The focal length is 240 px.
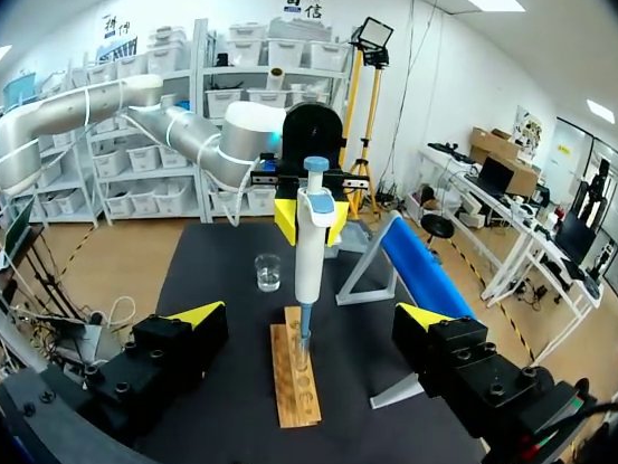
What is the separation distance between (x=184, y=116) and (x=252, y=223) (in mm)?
484

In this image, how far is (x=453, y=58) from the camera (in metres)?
1.884

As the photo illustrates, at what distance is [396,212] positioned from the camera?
1.468ft

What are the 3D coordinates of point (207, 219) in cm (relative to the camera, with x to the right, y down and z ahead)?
(-95.5, -11.1, 207.3)

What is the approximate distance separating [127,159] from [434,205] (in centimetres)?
321.7

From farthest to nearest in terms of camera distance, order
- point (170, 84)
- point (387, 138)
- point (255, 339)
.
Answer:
point (387, 138) → point (170, 84) → point (255, 339)

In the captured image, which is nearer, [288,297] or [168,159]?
[288,297]

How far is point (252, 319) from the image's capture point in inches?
20.75

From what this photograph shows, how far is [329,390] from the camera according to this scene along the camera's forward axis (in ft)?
1.302

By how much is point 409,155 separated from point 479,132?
1.104 m

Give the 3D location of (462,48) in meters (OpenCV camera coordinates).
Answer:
(1.921, -2.280, 1.791)

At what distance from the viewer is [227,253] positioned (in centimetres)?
70.6

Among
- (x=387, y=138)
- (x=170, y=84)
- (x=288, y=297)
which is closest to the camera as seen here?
(x=288, y=297)

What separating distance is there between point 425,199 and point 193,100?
204.6 centimetres

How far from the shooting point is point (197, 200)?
2.091 meters

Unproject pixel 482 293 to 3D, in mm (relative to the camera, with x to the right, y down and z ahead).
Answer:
(1517, 556, 1614)

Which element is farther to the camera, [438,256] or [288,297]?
[438,256]

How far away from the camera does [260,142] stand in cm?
37.6

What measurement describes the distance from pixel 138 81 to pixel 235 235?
58.9 cm

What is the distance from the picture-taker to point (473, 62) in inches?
74.59

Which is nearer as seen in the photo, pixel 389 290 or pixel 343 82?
pixel 389 290

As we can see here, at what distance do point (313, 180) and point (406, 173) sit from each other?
295.2 cm

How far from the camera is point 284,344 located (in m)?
0.460
